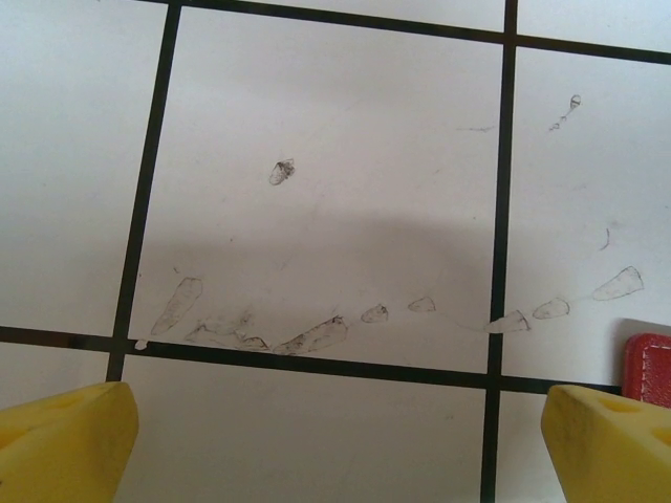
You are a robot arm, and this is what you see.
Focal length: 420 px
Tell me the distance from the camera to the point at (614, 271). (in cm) 11.5
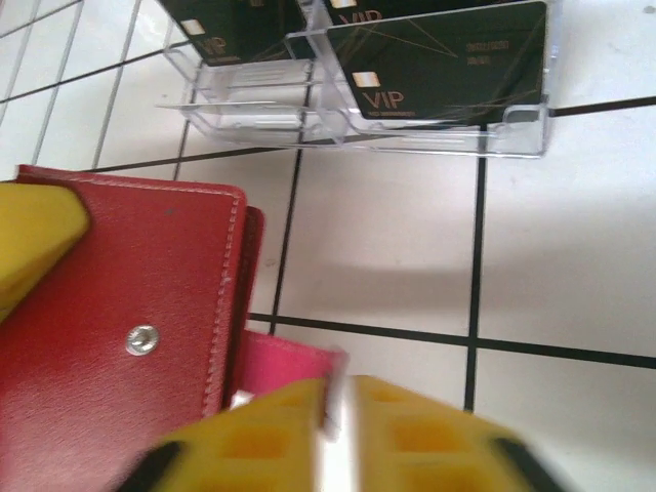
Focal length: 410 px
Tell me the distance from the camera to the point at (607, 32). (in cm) 17.0
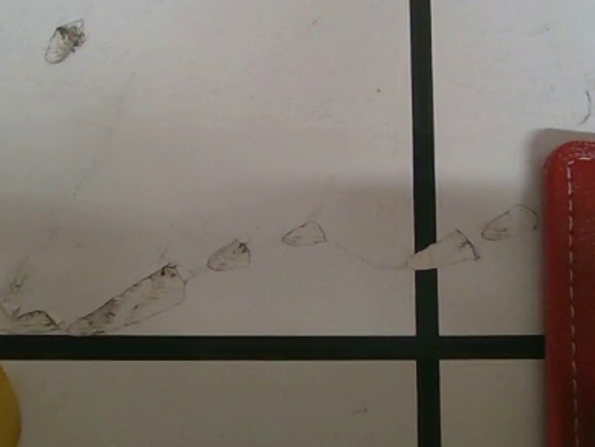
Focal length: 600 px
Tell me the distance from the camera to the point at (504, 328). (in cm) 10.3
